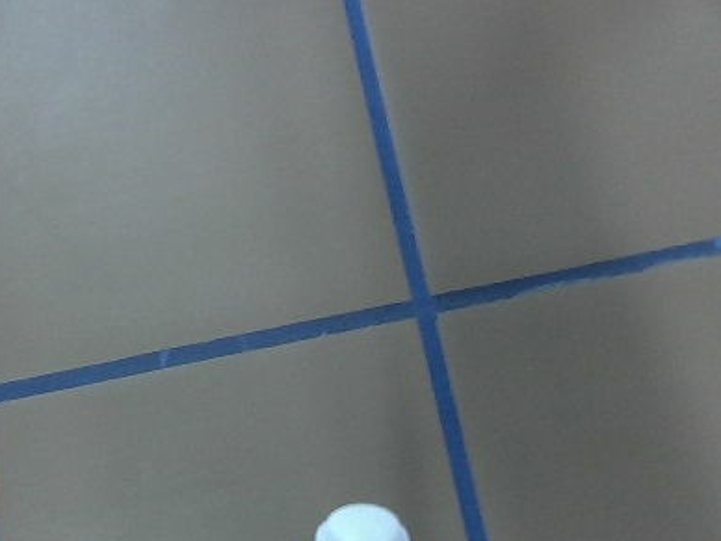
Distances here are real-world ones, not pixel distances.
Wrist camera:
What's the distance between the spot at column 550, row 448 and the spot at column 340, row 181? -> 0.184 metres.
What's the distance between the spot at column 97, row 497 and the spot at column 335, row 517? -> 0.322 metres.
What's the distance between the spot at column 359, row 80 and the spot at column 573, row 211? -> 0.142 metres.
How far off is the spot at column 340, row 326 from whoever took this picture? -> 0.464 metres.
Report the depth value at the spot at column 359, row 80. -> 0.510 metres.
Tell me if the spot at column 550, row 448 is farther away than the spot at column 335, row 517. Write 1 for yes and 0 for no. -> 1
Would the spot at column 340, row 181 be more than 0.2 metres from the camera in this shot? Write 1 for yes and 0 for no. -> 1
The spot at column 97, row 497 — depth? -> 0.425 metres.
